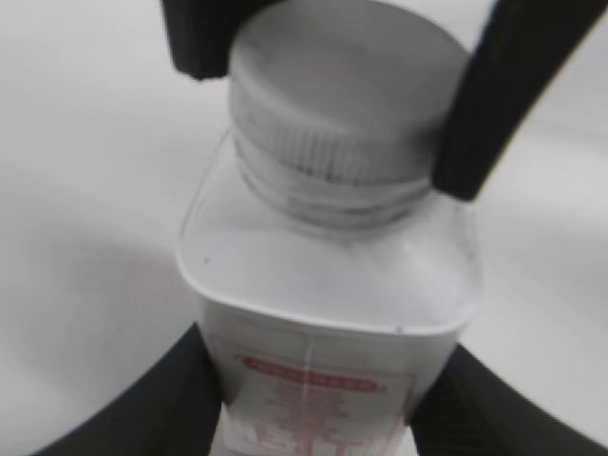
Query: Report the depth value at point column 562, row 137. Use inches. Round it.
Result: Relative to the camera, point column 562, row 137 sits at a depth of 10 inches.
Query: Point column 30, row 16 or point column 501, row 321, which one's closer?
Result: Out of point column 501, row 321 and point column 30, row 16, closest to the camera is point column 501, row 321.
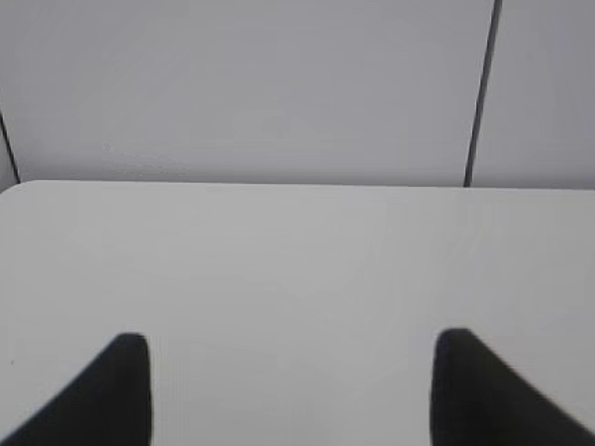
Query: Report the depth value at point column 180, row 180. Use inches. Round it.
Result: Relative to the camera, point column 180, row 180 sits at a depth of 24 inches.
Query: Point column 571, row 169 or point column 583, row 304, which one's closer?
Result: Out of point column 583, row 304 and point column 571, row 169, closest to the camera is point column 583, row 304.
